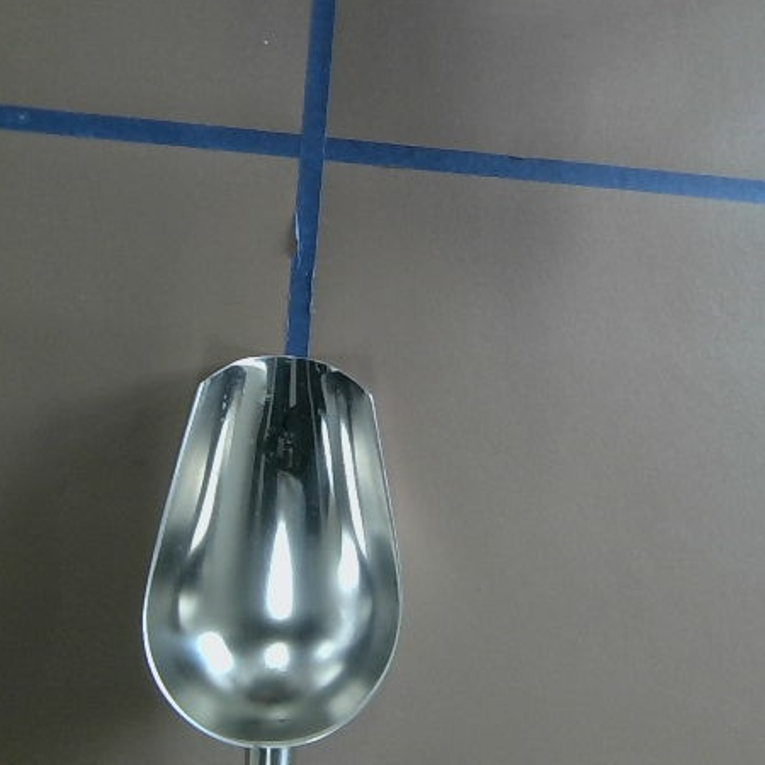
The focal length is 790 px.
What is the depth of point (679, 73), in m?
0.349
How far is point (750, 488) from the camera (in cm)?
35.9
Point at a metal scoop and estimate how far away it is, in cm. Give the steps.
Pixel: (274, 583)
Edges: (245, 747), (321, 365)
Size in the image = sqrt((321 - 245)**2 + (747 - 365)**2) = 389 px
Actual size ~ 15.0 cm
Depth = focal length * actual size / size in the image = 790 * 15.0 / 389 = 30.5 cm
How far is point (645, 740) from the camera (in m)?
0.358
